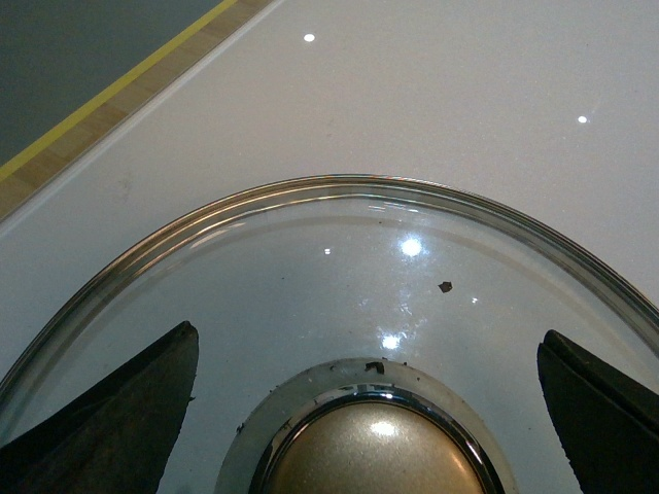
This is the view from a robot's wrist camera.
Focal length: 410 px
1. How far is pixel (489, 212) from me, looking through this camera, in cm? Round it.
20 cm
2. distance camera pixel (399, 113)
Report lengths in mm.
256 mm
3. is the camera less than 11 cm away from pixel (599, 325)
no
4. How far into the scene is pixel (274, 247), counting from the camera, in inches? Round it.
8 in
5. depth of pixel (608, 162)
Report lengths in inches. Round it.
9 in
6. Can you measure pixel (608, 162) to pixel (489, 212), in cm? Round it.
10 cm
